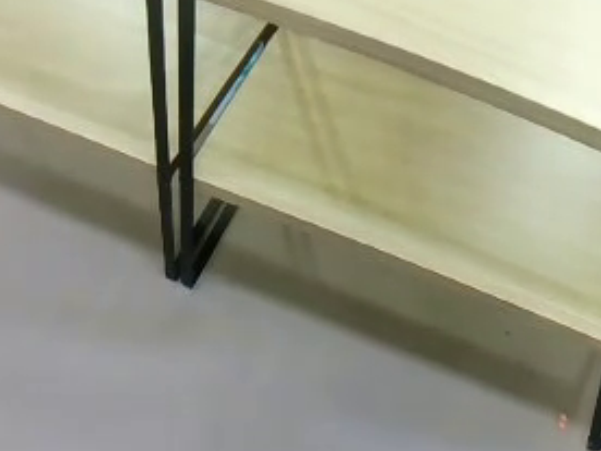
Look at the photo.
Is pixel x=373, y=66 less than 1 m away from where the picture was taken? yes
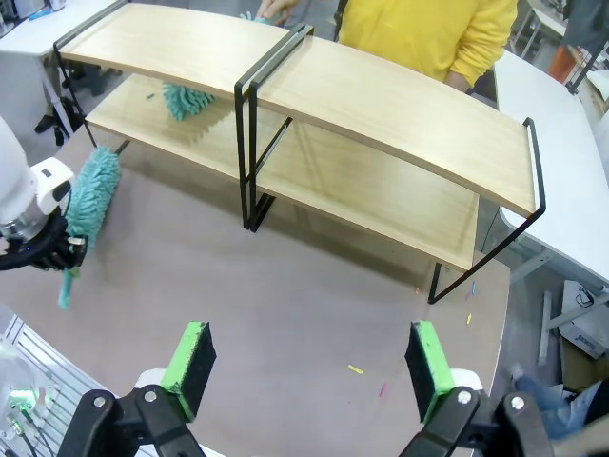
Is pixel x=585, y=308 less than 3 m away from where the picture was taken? yes
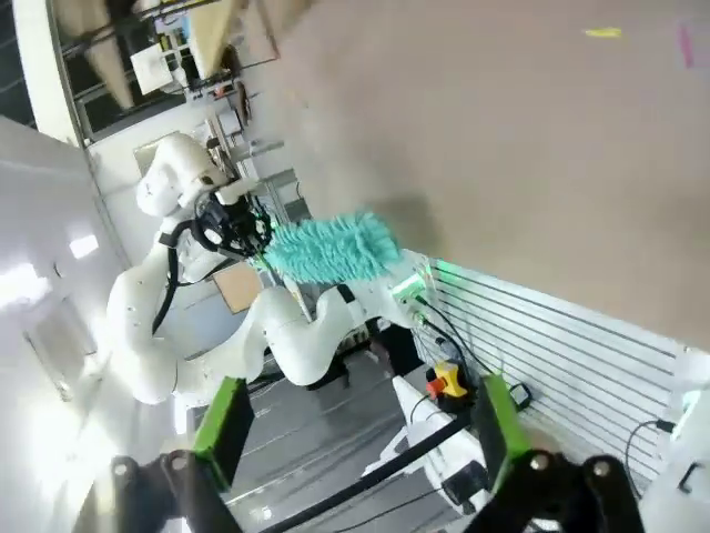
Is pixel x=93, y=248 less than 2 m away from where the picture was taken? no
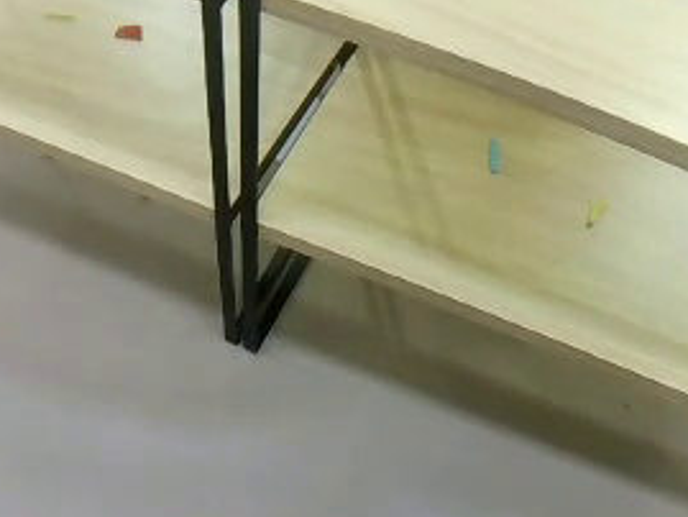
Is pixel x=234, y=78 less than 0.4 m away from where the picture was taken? no
